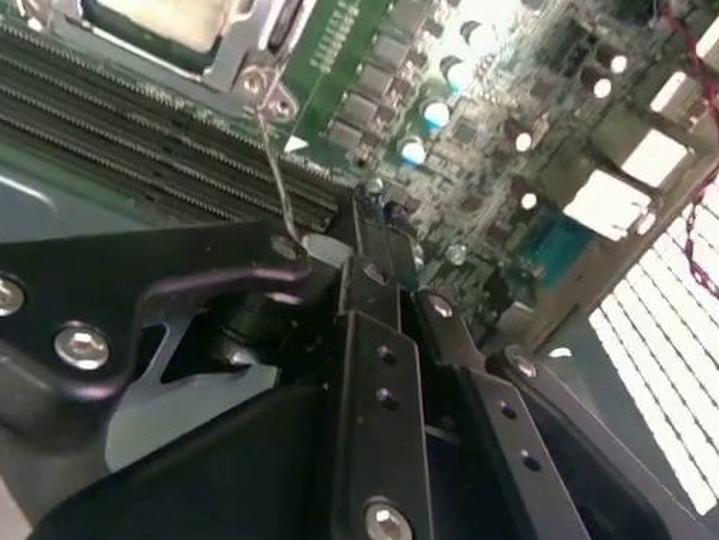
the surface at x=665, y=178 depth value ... 19 centimeters
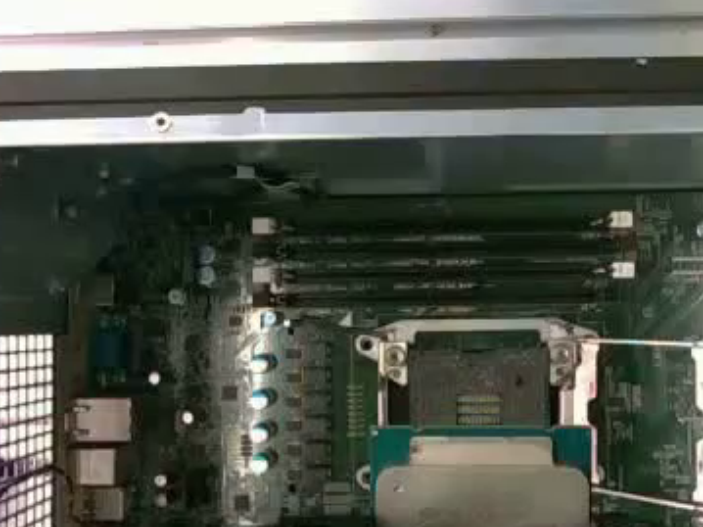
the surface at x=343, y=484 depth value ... 33 centimeters
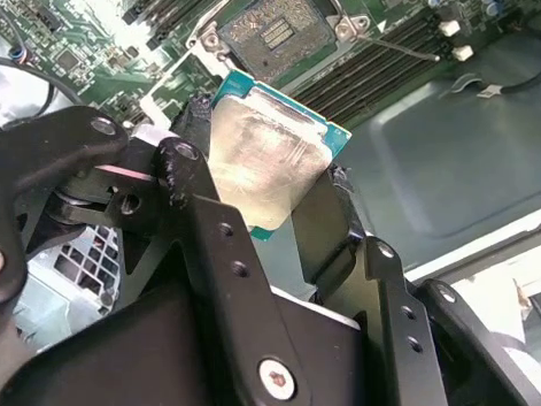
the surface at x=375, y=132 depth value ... 32 centimeters
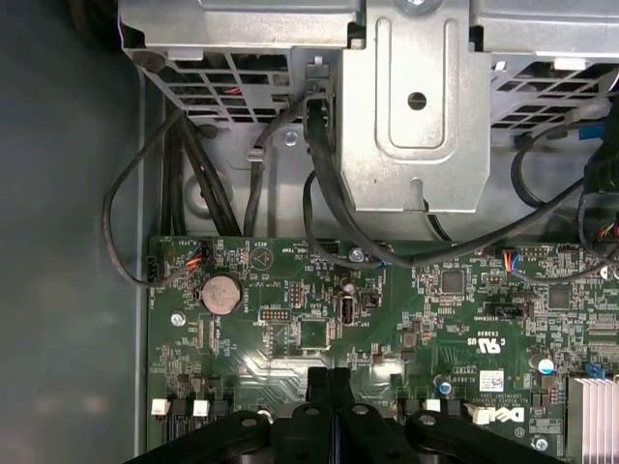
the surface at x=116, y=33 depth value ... 15 centimeters
